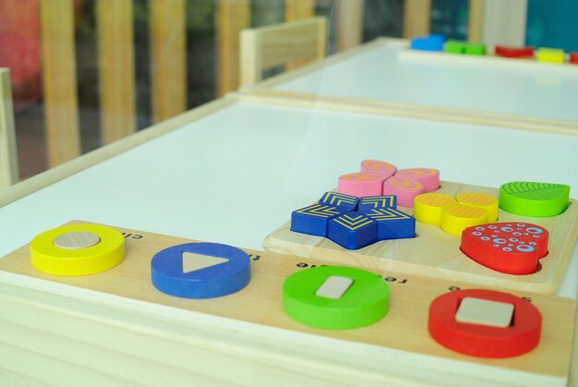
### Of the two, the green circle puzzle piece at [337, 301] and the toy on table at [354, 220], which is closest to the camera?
The green circle puzzle piece sits closer.

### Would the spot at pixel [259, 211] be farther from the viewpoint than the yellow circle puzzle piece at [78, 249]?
Yes.

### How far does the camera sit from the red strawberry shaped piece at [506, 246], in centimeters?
That's 76.2 cm.

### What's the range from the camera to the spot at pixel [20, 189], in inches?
The depth is 37.2 in.

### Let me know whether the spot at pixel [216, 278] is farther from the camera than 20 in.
Yes.

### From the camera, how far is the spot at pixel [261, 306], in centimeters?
Roughly 70.9 cm.

